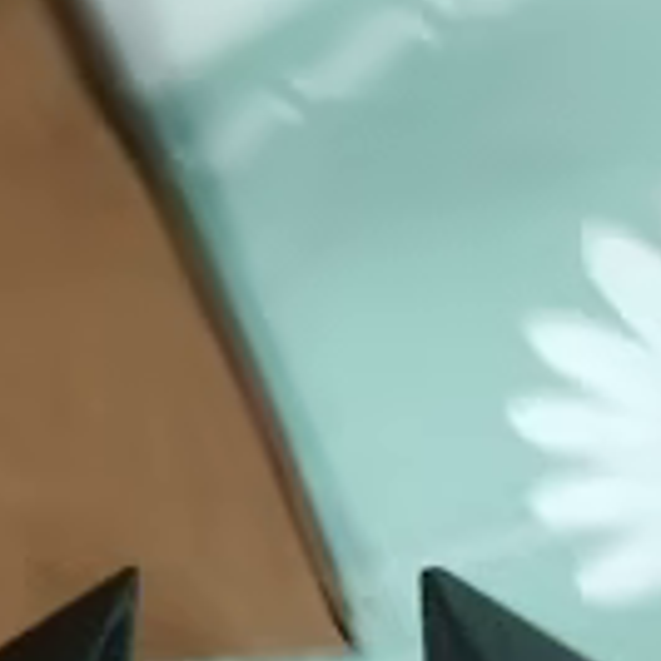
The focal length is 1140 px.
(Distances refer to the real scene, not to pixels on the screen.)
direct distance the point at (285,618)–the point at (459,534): 64 mm
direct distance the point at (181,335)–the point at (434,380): 70 mm
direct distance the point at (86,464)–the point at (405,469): 101 mm
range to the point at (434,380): 263 mm
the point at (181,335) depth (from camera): 292 mm
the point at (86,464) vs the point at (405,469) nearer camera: the point at (405,469)
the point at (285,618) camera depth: 311 mm
